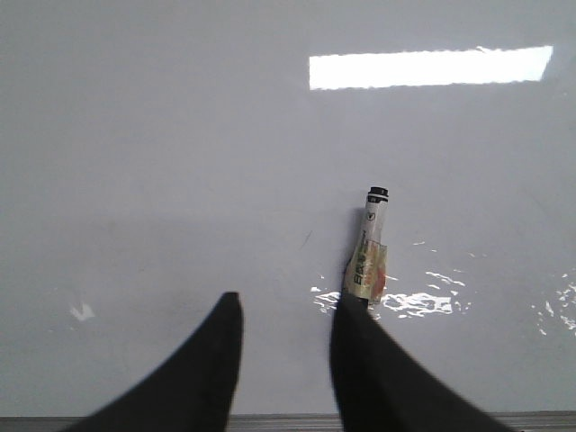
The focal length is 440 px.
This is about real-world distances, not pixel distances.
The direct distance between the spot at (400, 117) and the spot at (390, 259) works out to 11.5 centimetres.
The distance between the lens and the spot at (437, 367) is 32.9 centimetres.
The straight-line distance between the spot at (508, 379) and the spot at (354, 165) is 19.5 centimetres.
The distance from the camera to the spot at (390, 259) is 34.1 centimetres.
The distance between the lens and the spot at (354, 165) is 35.3 centimetres.
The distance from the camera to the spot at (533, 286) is 34.1 centimetres.
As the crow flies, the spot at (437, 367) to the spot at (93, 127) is 32.1 centimetres.
